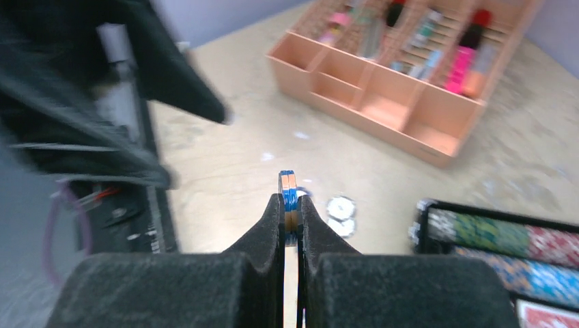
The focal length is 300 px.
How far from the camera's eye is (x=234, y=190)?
48.7cm

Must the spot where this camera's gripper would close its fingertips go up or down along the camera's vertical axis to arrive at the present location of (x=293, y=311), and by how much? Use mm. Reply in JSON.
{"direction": "down", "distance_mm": 35}

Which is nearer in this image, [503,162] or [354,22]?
[503,162]

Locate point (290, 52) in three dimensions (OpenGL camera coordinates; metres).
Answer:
(-0.008, 0.210, -0.536)

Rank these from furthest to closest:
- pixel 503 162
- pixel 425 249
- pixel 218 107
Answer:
1. pixel 503 162
2. pixel 425 249
3. pixel 218 107

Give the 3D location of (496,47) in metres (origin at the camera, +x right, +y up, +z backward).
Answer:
(0.356, 0.214, -0.518)

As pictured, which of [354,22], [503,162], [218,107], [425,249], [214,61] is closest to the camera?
[218,107]

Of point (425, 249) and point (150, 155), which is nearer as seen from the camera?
point (150, 155)

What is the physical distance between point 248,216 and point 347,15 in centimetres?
42.2

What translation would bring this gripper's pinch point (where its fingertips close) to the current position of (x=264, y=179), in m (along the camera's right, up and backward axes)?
(-0.048, -0.002, -0.338)

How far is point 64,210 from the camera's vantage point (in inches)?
20.21

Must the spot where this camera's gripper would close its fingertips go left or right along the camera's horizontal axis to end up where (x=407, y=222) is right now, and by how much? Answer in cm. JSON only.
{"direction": "right", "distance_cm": 16.2}

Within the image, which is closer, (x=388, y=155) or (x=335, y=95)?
(x=388, y=155)

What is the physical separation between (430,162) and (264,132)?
0.909ft

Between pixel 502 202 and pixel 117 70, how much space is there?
482mm

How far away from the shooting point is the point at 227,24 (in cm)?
67.3

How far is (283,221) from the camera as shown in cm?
10.6

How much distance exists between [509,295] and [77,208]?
2.149ft

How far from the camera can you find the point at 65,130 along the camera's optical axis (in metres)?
0.15

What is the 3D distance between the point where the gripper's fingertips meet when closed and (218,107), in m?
0.09

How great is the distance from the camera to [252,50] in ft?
2.05

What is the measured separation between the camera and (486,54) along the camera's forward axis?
1.684 feet

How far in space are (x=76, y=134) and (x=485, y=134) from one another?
20.41 inches

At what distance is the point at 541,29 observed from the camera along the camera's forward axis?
19.97 inches

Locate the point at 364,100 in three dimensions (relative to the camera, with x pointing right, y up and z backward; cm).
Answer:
(11.5, 11.3, -49.1)

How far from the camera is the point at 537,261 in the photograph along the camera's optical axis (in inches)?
13.58

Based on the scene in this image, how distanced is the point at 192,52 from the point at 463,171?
1.924 ft
